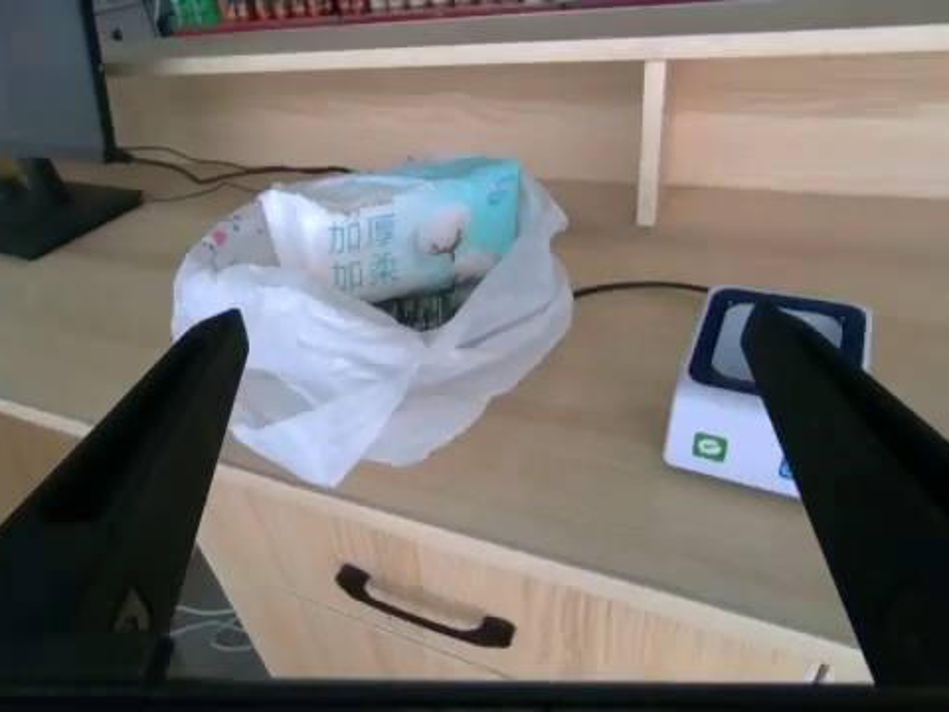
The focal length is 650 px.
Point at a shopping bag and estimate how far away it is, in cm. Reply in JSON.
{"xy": [348, 404], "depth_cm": 34.9}
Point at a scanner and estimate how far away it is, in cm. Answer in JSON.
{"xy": [722, 420], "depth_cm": 35.7}
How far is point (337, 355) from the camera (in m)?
0.347
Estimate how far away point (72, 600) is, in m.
0.064
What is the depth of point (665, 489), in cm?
38.0
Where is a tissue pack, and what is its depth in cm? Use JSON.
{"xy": [414, 218], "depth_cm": 48.5}
